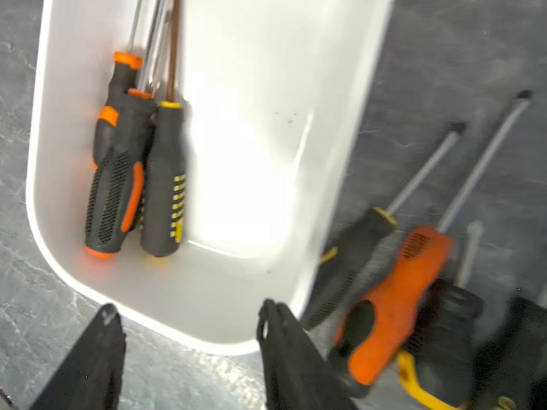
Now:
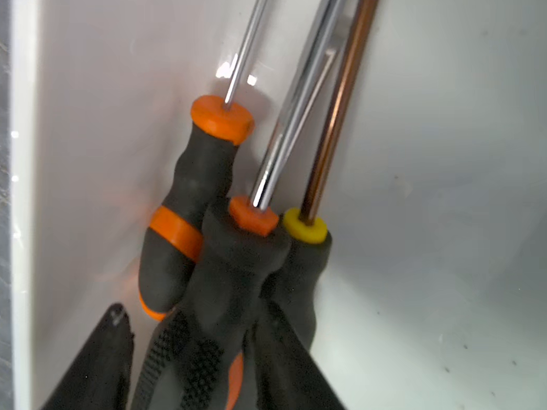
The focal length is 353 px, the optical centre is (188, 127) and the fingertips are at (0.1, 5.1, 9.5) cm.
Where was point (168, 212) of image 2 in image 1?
[108, 107]
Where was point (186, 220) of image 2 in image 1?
[115, 108]
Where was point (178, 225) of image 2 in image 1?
[111, 112]
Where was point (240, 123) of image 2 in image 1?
[133, 56]
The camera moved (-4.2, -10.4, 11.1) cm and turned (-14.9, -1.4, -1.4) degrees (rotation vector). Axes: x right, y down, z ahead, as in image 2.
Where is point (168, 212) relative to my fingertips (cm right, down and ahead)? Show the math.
Same point in image 1: (108, 107)
Lens distortion: small
Corrected for the turn = (108, 107) rotated by (14.9, 1.4, 1.4) degrees = (115, 10)
Parallax in y = 10 − 212 = -202 px
Pixels from centre = 10 − 127 = -117 px
Depth = (focal length × move down − pixels from centre × move ahead) ÷ parallax = (353 × (-10.4) − (-117) × 11.1) ÷ (-202) = (-3671.2 − (-1298.7)) ÷ (-202) = -2372.5 ÷ (-202) = 11.7 cm
Right of the camera ≈ -0.6 cm
Down from the camera ≈ 2.6 cm
From the fingertips = (right, down, depth) − fingertips = (-0.6, 2.6, 11.7) − (0.1, 5.1, 9.5) = (-0.7, -2.5, 2.2) cm
Would closing now pinch that exact spot? no
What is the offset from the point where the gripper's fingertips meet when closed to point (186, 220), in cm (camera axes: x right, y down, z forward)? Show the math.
Same point in image 1: (115, 108)
Lens distortion: small
Corrected for the turn = (115, 108) rotated by (14.9, 1.4, 1.4) degrees = (122, 11)
Parallax in y = 11 − 220 = -209 px
Pixels from centre = 11 − 127 = -116 px
Depth = (focal length × move down − pixels from centre × move ahead) ÷ parallax = (353 × (-10.4) − (-116) × 11.1) ÷ (-209) = (-3671.2 − (-1287.6)) ÷ (-209) = -2383.6 ÷ (-209) = 11.4 cm
Right of the camera ≈ -0.1 cm
Down from the camera ≈ 2.8 cm
From the fingertips = (right, down, depth) − fingertips = (-0.1, 2.8, 11.4) − (0.1, 5.1, 9.5) = (-0.2, -2.3, 1.9) cm
Would closing now pinch that exact spot? no
